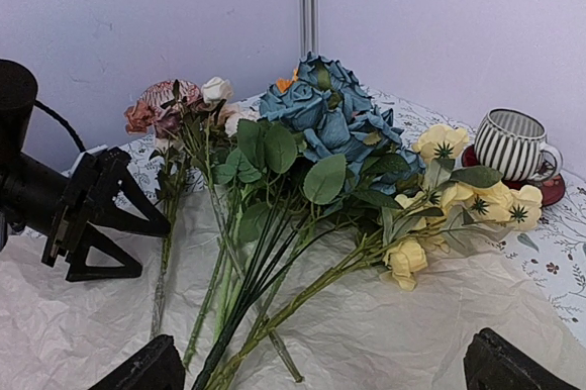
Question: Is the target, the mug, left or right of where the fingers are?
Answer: Right.

